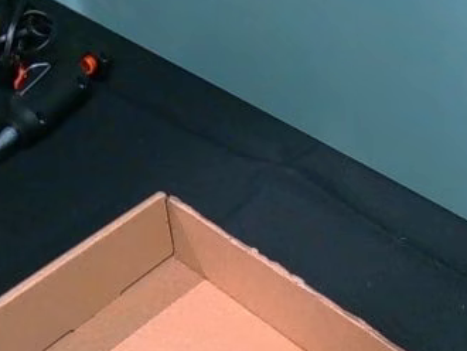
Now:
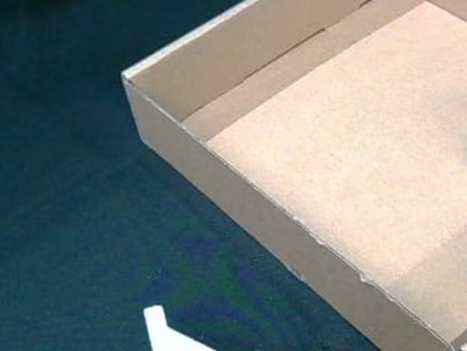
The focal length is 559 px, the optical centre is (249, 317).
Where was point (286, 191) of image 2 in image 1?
out of view
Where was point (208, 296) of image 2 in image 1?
out of view
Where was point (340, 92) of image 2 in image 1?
out of view
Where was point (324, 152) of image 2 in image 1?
out of view
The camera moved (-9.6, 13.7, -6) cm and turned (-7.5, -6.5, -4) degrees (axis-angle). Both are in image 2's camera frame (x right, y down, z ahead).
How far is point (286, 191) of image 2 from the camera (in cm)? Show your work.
Match in image 1: out of view, so can't triangulate
Depth: about 26.9 cm
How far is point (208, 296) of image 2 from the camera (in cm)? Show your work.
Match in image 1: out of view, so can't triangulate
Depth: about 24.5 cm
